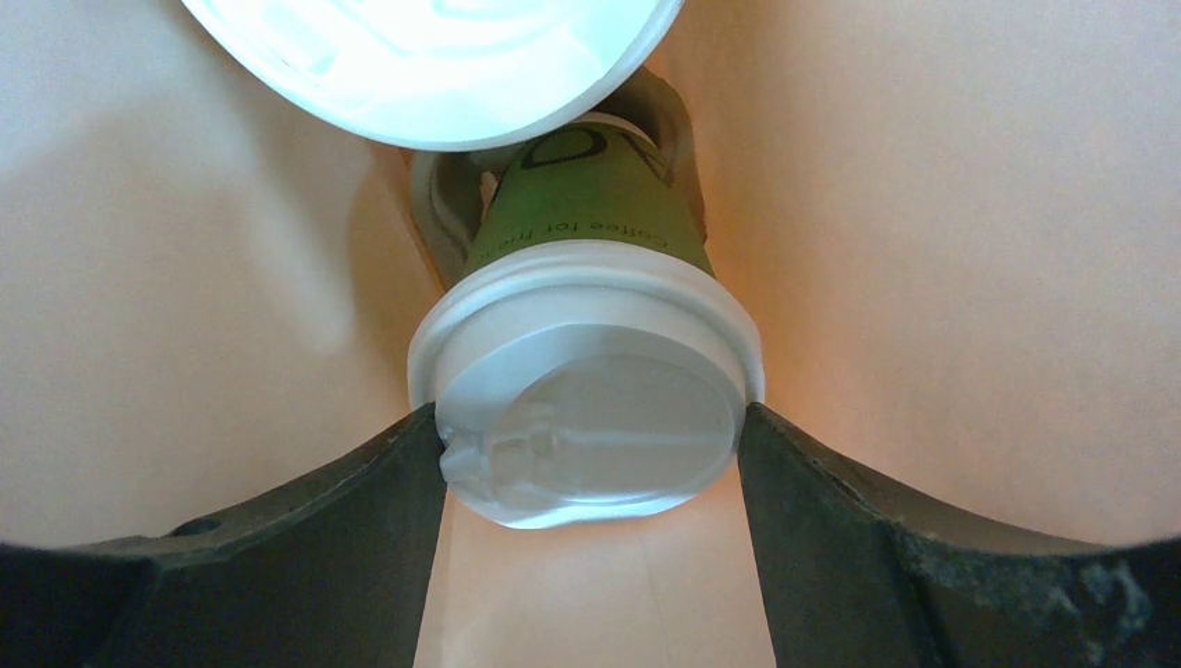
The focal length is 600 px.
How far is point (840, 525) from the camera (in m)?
0.085
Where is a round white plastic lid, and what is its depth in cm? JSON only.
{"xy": [588, 358], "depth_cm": 12.3}
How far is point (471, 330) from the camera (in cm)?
12.8
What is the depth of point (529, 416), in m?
0.131
